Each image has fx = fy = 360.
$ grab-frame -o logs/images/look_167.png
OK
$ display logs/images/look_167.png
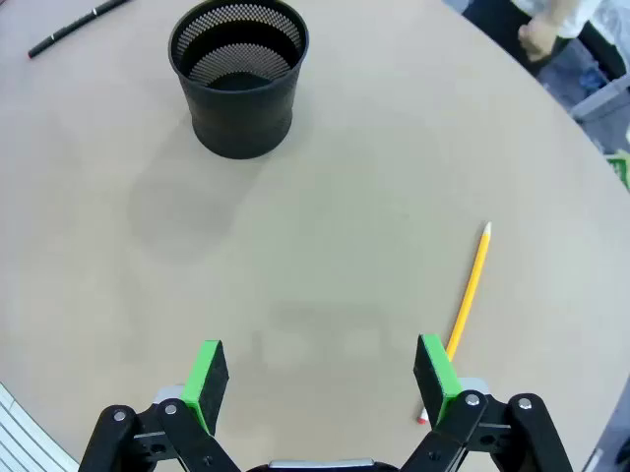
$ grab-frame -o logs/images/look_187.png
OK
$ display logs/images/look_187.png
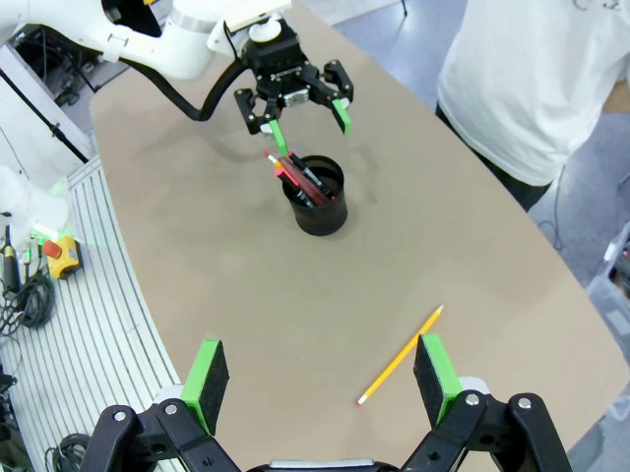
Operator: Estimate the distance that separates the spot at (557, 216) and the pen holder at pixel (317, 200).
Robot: ~151.7 cm
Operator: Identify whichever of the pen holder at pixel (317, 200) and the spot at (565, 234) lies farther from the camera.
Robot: the spot at (565, 234)
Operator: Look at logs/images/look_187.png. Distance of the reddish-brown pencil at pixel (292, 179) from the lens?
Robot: ~47.1 cm
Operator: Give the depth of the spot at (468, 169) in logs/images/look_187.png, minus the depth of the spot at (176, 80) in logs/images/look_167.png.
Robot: 28.1 cm
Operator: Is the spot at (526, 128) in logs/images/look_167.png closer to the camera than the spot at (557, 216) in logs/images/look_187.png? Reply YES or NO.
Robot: YES
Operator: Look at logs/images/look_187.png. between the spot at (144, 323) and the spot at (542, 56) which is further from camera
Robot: the spot at (144, 323)
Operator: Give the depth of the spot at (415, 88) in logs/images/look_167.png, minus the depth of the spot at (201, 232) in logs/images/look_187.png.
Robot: -26.7 cm
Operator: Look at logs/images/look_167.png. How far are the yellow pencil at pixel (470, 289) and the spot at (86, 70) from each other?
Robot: ~40.4 cm
